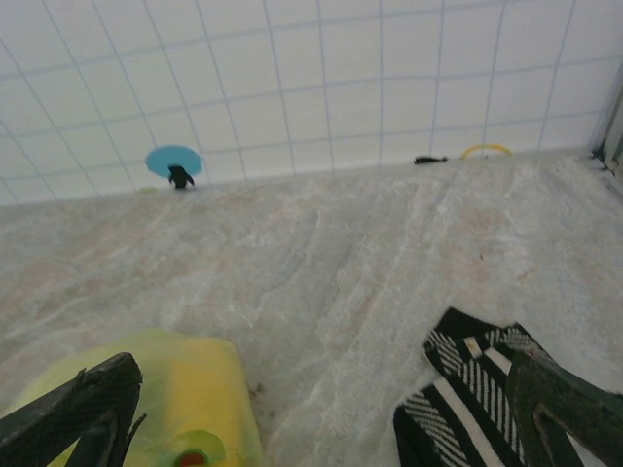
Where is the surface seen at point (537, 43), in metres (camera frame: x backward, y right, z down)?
(-0.456, 0.270, -0.231)

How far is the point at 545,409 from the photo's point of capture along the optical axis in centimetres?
7.9

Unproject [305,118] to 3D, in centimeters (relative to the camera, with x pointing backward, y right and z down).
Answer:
(-53.7, -1.4, -16.3)

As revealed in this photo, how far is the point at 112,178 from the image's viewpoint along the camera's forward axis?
62.0 cm

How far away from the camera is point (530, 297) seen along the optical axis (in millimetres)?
347

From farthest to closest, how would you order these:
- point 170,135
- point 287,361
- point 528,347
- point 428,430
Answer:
point 170,135 → point 287,361 → point 528,347 → point 428,430

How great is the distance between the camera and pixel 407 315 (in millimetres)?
353

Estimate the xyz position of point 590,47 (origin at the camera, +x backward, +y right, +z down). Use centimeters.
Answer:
(-45.5, 33.3, -22.6)

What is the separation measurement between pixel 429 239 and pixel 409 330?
12.1 cm

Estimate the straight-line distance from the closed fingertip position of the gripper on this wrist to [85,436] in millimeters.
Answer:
54

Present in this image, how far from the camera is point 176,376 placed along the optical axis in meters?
0.241

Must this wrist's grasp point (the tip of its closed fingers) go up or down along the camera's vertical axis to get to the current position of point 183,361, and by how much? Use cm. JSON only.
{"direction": "down", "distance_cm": 5.1}

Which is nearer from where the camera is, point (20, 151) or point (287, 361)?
point (287, 361)

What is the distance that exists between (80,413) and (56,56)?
0.582 metres

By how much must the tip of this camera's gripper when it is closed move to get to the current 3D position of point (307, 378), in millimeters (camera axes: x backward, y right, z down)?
(-226, -9, 88)

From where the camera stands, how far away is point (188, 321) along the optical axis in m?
0.386

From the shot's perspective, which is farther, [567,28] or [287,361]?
[567,28]

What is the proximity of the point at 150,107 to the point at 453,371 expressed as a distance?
19.95 inches

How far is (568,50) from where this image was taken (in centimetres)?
45.9

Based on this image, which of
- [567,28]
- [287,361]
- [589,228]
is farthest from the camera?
[567,28]

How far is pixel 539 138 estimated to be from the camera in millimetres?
537

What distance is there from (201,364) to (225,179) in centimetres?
39.6

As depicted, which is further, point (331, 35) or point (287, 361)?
point (331, 35)

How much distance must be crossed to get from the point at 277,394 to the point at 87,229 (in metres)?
0.399

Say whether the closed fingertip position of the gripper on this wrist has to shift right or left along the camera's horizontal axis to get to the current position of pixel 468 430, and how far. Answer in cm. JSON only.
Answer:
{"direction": "right", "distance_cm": 10.3}

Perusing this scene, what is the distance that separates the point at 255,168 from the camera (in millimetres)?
595

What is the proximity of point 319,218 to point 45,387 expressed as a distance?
0.335 metres
